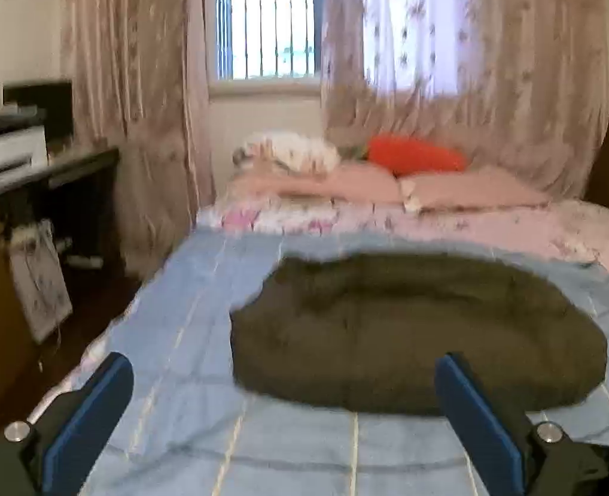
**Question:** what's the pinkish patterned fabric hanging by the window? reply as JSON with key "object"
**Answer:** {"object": "curtains"}

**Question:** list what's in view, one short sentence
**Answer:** A bed with a blue cover, pink pillows, a red cushion-like item, a dark olive cloth item, curtains, a barred window and a dark desk on the left.

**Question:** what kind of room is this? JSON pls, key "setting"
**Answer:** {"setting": "bedroom"}

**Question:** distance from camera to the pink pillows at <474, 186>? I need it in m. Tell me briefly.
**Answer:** 1.44m or so.

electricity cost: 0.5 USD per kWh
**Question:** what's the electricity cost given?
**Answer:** 0.5 USD per kWh

